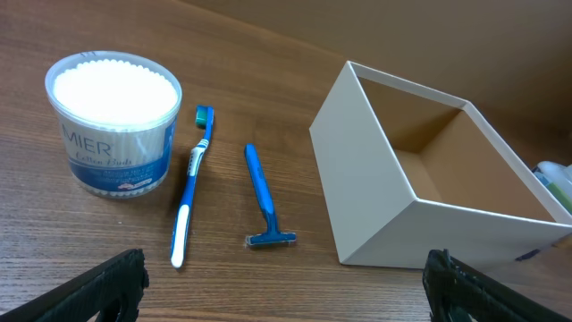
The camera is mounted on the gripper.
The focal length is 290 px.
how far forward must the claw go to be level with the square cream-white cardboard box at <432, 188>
267 mm
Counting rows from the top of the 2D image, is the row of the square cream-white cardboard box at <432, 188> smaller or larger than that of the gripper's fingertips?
Smaller
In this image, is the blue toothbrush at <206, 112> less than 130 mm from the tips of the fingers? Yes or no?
No
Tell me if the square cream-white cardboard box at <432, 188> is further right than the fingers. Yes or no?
Yes
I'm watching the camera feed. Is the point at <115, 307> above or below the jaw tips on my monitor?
Below
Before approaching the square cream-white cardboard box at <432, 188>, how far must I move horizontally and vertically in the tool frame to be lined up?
195 mm to the right, 133 mm down
